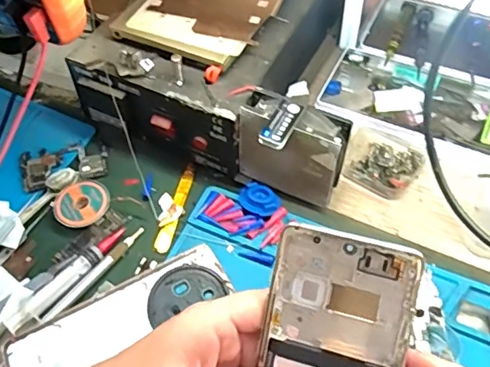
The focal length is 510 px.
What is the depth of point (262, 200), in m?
0.418
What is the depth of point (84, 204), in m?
0.429
